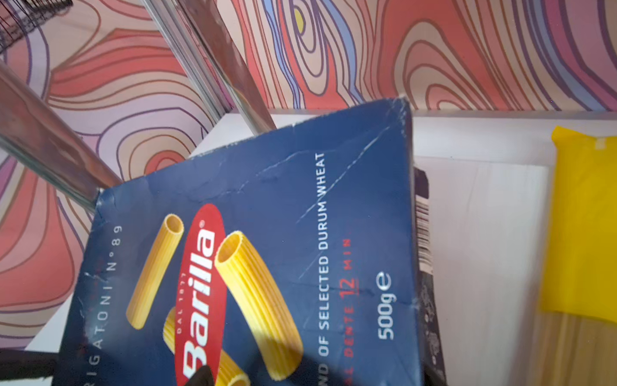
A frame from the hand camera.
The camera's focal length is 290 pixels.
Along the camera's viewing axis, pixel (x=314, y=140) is 12.5 cm out.
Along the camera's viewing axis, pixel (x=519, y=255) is 20.0 cm out.
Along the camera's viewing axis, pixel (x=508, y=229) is 21.4 cm out.
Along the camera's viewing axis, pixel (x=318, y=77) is 52.1 cm out.
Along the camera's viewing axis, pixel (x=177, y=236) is 14.5 cm out.
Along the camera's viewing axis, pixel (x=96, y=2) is 48.5 cm out.
